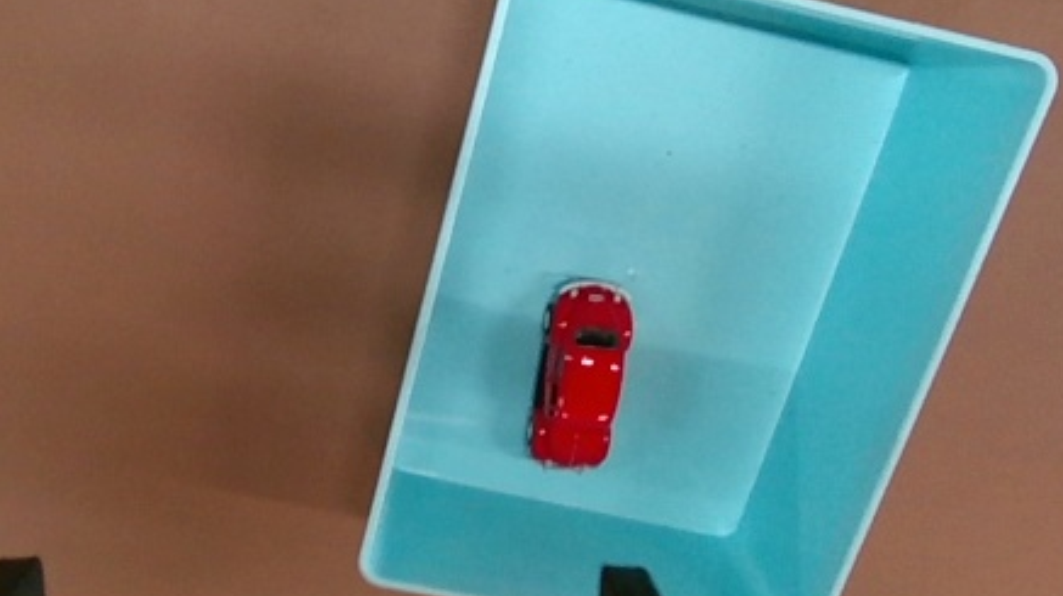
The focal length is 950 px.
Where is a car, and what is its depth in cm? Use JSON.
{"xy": [589, 322], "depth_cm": 50.7}
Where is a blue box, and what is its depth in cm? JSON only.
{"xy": [789, 169], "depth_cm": 50.6}
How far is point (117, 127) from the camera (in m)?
0.507
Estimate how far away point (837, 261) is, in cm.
52.0
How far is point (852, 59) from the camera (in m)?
0.489
